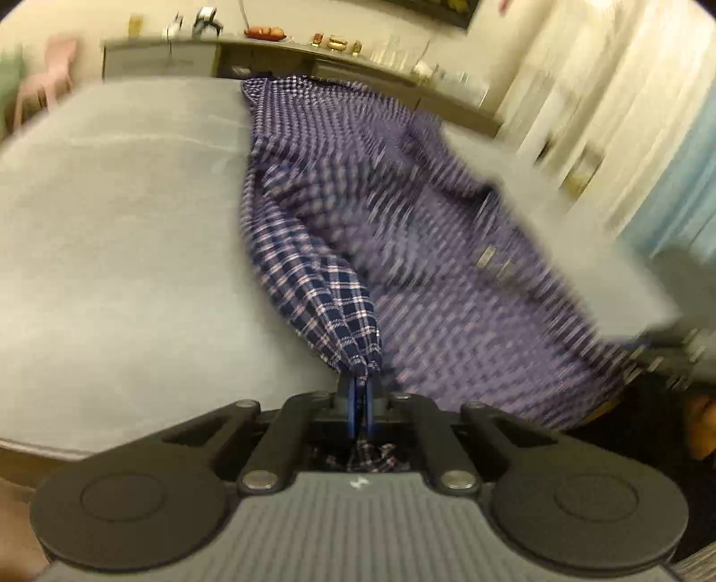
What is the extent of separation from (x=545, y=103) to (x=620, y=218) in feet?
2.890

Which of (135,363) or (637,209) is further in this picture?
(637,209)

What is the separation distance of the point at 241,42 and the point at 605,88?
226.5 centimetres

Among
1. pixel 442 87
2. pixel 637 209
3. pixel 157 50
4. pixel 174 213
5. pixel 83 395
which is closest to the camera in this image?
pixel 83 395

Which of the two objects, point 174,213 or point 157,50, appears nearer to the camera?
point 174,213

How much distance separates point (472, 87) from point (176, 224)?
7.763ft

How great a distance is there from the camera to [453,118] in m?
1.774

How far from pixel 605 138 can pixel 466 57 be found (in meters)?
1.084

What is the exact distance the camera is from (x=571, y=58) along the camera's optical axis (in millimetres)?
1335

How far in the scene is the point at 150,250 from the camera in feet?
0.696

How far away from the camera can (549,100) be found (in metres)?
1.601

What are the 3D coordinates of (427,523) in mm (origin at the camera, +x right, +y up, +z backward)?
(13, -43, -53)

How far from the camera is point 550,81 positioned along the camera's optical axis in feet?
4.994

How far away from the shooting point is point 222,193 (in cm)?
28.3

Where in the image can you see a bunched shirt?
(341, 313)

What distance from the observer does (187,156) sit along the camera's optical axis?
1.017 feet

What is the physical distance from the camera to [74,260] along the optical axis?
0.577 feet

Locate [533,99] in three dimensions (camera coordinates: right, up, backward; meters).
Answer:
(1.170, 1.361, -1.686)
